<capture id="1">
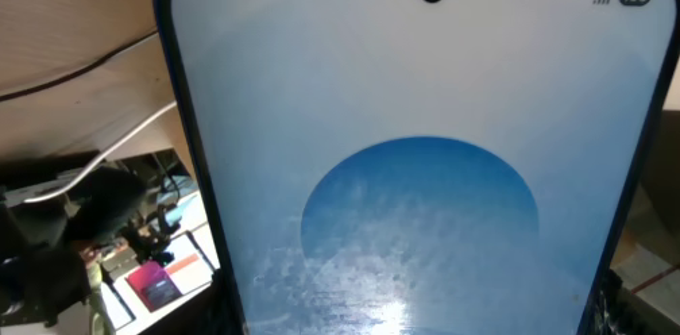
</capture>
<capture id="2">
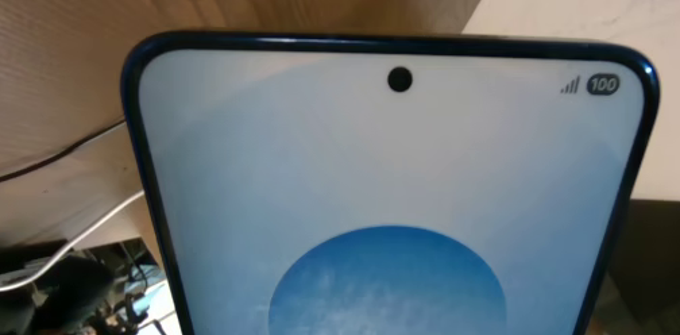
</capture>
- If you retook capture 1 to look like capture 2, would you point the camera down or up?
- Up
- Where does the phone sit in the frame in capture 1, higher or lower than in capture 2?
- Higher
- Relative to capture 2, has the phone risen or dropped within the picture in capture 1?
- Risen
